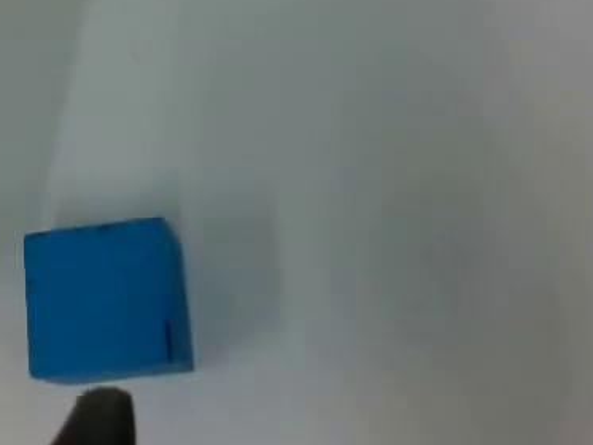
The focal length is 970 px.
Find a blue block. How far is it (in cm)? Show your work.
Location: (105, 285)
Edge pixels: (27, 310), (185, 292)
Apparent span = √((185 - 27)² + (310 - 292)²) = 159 px
True span ≈ 5.5 cm
Distance = focal length · true span / apparent span = 970 · 5.5 / 159 = 33.6 cm
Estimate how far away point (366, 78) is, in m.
0.374
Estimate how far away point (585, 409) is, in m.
0.329
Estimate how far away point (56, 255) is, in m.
0.323
